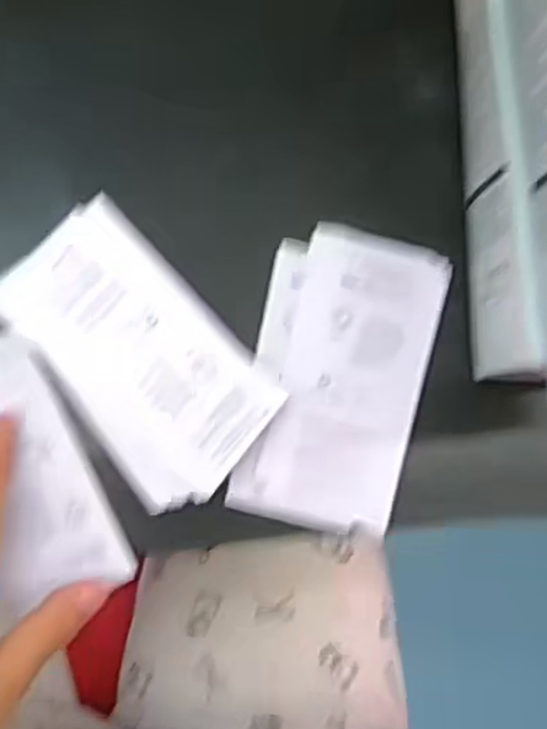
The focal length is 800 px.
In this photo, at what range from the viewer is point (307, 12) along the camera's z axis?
40.6 cm

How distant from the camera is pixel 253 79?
1.341 ft

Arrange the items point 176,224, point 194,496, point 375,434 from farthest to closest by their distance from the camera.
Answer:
point 176,224
point 375,434
point 194,496

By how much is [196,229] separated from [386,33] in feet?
0.450

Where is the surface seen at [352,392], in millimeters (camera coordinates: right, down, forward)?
(34, 12, 377)

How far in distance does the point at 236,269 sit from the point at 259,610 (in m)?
0.218

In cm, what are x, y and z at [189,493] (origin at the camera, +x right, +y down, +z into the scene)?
(-3.6, 5.3, 33.8)

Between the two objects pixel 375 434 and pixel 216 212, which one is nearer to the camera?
pixel 375 434

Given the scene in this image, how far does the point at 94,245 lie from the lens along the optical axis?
34.0 centimetres

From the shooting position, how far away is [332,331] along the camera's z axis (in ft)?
1.241

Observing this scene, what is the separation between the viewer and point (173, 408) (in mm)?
338

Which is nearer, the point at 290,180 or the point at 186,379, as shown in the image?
the point at 186,379

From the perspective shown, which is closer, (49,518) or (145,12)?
(49,518)

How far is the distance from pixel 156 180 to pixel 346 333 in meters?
0.128

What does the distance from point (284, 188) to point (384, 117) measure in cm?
6.0

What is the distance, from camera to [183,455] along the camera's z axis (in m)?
0.339

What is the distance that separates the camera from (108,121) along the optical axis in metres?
0.397

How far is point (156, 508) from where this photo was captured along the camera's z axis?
0.339m

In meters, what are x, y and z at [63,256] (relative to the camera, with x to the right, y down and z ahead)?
(-0.091, -0.047, 0.336)

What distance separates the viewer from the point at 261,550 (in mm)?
527

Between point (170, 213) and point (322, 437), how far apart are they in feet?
0.461

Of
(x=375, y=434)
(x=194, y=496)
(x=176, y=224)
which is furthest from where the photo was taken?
(x=176, y=224)

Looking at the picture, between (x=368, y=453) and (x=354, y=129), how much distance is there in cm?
16.3
